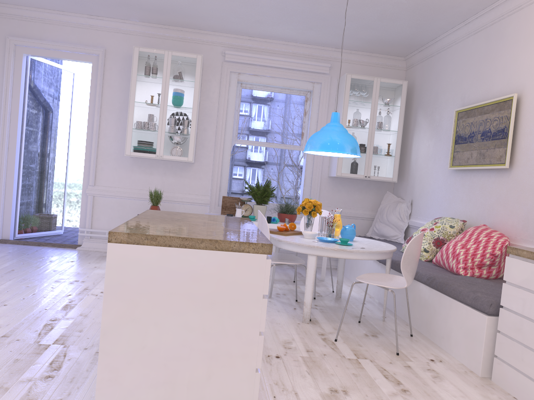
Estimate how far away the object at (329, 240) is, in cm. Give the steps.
Edges: (316, 238), (338, 241)
True size ~ 19.2 cm
Size in pixels = sqrt((338 - 316)**2 + (241 - 238)**2) = 22 px
Focal length ~ 460 px
Distance from the camera = focal length * true size / size in pixels = 460 * 19.2 / 22 = 401.5 cm
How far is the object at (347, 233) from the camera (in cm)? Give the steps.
Edges: (352, 224), (352, 241)
True size ~ 15.7 cm
Size in pixels = 241 - 224 = 17 px
Distance from the camera = focal length * true size / size in pixels = 460 * 15.7 / 17 = 424.8 cm
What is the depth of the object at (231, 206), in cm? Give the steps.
Edges: (221, 203), (245, 203)
True size ~ 29.8 cm
Size in pixels = 245 - 221 = 24 px
Distance from the camera = focal length * true size / size in pixels = 460 * 29.8 / 24 = 571.2 cm
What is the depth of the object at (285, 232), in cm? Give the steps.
Edges: (269, 231), (301, 234)
True size ~ 29.8 cm
Size in pixels = sqrt((301 - 269)**2 + (234 - 231)**2) = 32 px
Distance from the camera = focal length * true size / size in pixels = 460 * 29.8 / 32 = 428.4 cm
